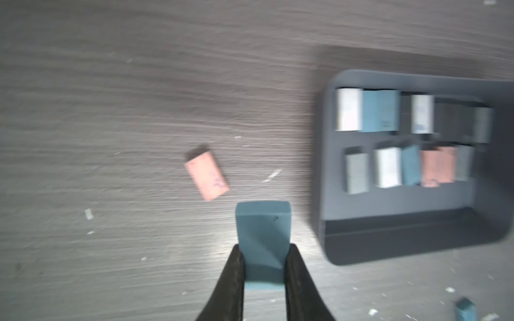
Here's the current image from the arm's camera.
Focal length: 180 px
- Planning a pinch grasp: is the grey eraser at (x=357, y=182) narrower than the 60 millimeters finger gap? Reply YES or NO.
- YES
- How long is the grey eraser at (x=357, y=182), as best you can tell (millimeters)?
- 45 millimeters
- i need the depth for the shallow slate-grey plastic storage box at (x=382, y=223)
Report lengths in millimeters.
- 240 millimeters
